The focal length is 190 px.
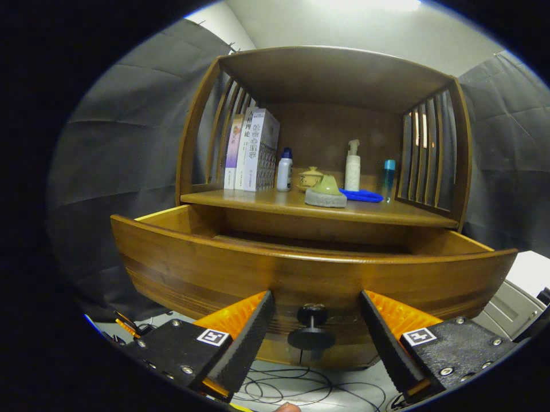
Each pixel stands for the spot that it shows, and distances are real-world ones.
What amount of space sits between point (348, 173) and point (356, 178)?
2.9cm

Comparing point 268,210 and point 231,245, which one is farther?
point 268,210

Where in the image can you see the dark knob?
(311, 329)

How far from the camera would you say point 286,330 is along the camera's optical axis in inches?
5.61

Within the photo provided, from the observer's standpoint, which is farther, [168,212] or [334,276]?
[168,212]

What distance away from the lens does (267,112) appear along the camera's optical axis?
17.27 inches

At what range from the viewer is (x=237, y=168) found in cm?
48.5

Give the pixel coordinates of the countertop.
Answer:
(404, 213)

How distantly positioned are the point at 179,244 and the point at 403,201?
1.901ft

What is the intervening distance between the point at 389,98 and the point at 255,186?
490mm

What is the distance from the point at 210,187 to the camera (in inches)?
17.50

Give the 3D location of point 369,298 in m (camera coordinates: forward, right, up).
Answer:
(0.106, 0.064, -0.077)

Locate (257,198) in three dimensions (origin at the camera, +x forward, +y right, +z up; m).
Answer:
(0.357, -0.034, 0.017)

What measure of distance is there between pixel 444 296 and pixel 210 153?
1.661 ft

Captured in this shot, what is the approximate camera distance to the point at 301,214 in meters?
0.28

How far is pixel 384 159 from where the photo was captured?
0.54 m

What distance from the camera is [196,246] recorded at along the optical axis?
15.4 centimetres

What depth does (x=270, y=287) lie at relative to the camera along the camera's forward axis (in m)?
0.14

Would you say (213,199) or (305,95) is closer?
(213,199)

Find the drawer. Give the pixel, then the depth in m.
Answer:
(311, 275), 0.130 m
